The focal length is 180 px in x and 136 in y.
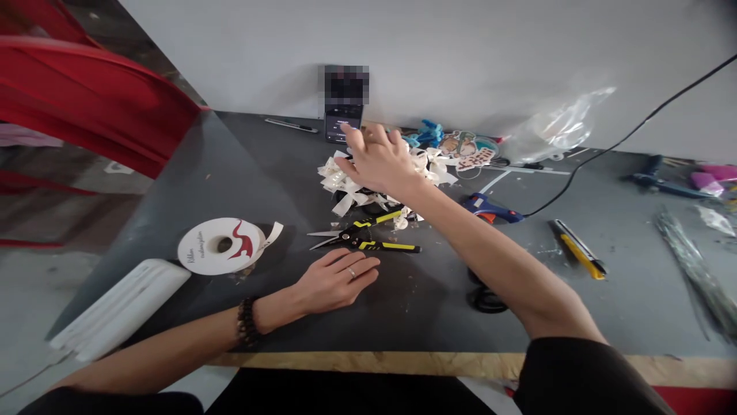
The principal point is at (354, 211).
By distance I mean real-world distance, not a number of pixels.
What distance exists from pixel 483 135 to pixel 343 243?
474mm

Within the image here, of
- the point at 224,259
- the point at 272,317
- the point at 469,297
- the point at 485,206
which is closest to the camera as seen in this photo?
the point at 272,317

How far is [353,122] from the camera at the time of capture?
37.6 cm

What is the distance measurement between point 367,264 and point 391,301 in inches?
4.43

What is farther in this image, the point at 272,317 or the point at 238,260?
the point at 238,260

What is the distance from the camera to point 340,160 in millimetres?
300

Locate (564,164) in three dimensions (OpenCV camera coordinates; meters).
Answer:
(0.536, -0.159, 0.464)

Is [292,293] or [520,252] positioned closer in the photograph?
[520,252]

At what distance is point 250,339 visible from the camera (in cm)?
23.0

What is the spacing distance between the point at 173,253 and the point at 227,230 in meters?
0.097

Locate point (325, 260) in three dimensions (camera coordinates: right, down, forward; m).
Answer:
(-0.041, 0.091, 0.258)

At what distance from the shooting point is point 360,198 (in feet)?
1.097

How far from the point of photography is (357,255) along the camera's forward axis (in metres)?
0.272

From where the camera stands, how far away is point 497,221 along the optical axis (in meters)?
0.372

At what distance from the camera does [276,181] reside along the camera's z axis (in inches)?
14.82

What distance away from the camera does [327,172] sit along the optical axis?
352 mm

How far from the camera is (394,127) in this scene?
449 millimetres

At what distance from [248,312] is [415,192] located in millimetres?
305

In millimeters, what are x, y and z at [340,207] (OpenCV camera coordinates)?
(-27, -11, 347)

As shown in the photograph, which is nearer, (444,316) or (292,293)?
(292,293)

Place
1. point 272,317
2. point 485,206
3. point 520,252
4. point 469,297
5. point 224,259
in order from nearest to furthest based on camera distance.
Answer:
point 520,252 → point 272,317 → point 224,259 → point 469,297 → point 485,206

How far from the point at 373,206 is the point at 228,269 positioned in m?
0.277

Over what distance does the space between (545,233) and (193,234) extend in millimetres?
664
